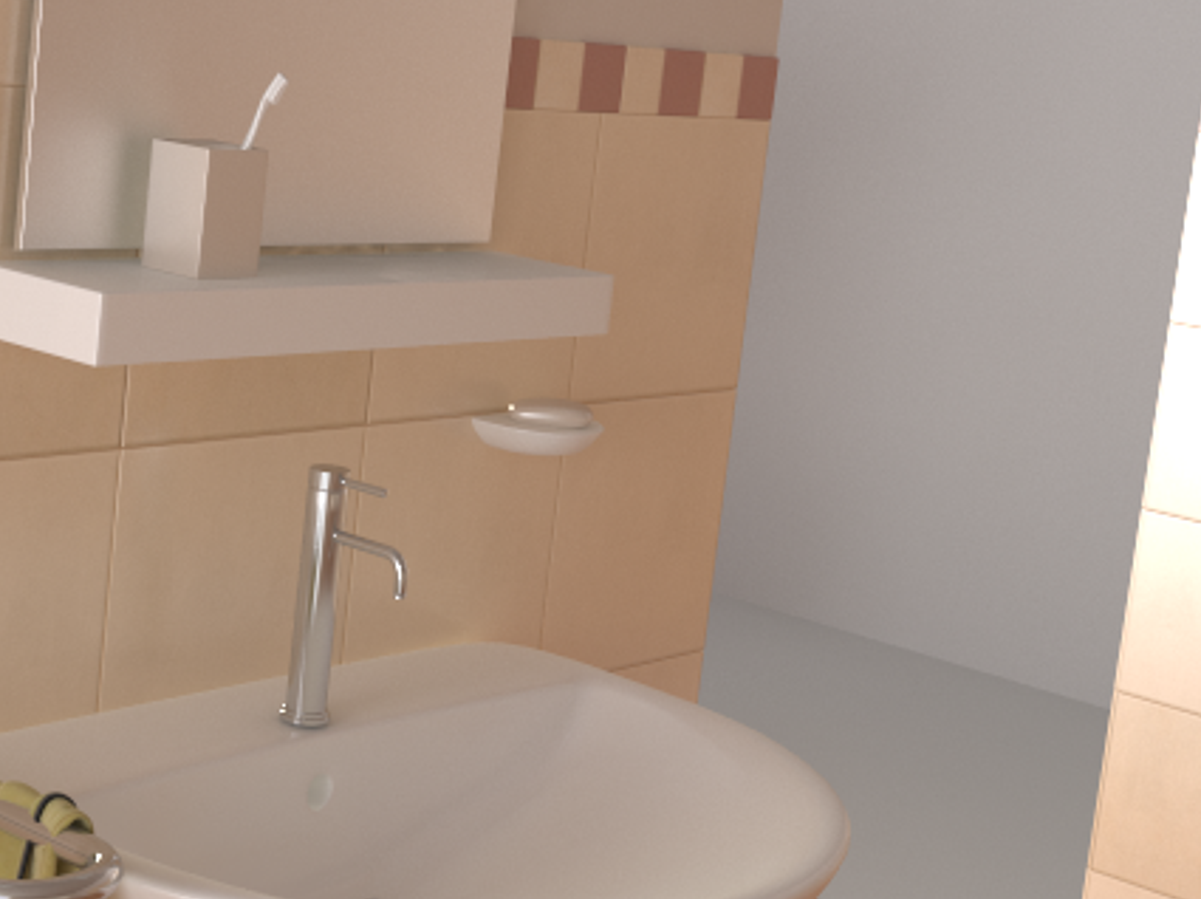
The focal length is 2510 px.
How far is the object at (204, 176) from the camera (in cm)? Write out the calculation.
Endpoints: (279, 73), (247, 277)
Physical span ≈ 14.8 cm
Span in the image = √((279 - 247)² + (277 - 73)²) = 206 px
Distance from the camera = focal length · physical span / span in the image = 2510 · 14.8 / 206 = 180.3 cm
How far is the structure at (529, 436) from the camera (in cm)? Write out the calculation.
Endpoints: (470, 419), (602, 431)
Physical span ≈ 11.5 cm
Span in the image = √((602 - 470)² + (431 - 419)²) = 133 px
Distance from the camera = focal length · physical span / span in the image = 2510 · 11.5 / 133 = 217.0 cm
